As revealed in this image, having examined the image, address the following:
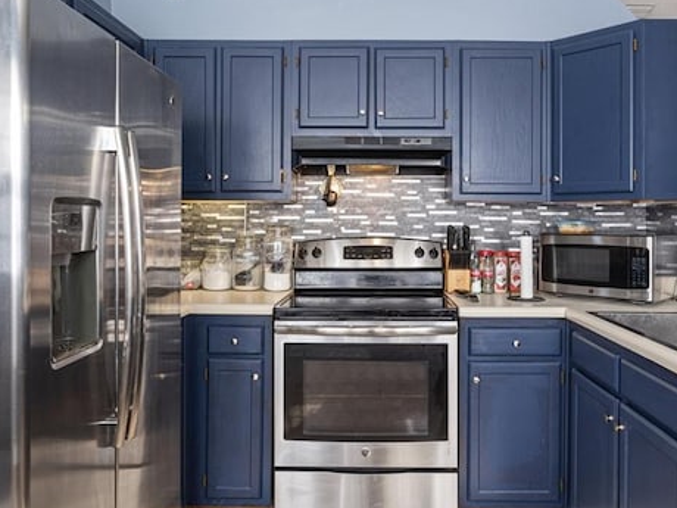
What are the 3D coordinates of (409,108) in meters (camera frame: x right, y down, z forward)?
(0.35, -0.71, 2.65)

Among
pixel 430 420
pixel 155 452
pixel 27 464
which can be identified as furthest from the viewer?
pixel 430 420

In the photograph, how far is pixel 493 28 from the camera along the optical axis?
2885 mm

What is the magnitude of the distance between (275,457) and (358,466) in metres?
0.34

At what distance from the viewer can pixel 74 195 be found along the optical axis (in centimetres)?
128

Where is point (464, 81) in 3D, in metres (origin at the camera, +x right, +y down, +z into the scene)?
(0.62, -0.84, 2.63)

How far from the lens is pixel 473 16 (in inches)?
114

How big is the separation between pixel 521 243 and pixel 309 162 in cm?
109

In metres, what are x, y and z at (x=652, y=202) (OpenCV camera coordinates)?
(1.54, -0.25, 2.58)

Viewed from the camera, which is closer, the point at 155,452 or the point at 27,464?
the point at 27,464

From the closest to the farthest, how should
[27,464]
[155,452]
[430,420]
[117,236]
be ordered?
[27,464]
[117,236]
[155,452]
[430,420]

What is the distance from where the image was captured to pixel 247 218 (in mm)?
3016

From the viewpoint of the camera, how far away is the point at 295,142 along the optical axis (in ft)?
8.77

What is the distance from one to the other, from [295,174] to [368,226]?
18.8 inches

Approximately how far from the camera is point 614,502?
182 centimetres

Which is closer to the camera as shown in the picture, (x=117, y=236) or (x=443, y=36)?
(x=117, y=236)

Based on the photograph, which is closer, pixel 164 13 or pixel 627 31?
pixel 627 31

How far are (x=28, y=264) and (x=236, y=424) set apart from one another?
145 cm

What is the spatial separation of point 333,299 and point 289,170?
668 millimetres

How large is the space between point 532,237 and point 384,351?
1.06 meters

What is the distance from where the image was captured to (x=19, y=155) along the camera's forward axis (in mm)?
1119

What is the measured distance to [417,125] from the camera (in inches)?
104

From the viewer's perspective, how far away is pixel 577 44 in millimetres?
2463
